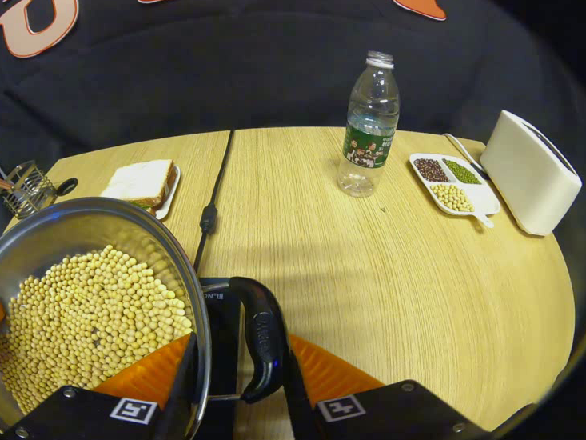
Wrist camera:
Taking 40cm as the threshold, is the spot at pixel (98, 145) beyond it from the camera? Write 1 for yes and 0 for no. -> 1
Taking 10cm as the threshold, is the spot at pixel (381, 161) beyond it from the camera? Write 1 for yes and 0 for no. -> 1
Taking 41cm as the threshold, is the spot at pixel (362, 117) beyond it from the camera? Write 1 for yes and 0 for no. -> 0
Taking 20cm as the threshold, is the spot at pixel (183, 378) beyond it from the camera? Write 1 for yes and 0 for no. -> 0
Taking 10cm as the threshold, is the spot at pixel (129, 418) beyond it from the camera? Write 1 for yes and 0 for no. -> 0
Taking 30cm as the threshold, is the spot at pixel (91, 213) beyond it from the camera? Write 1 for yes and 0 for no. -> 0
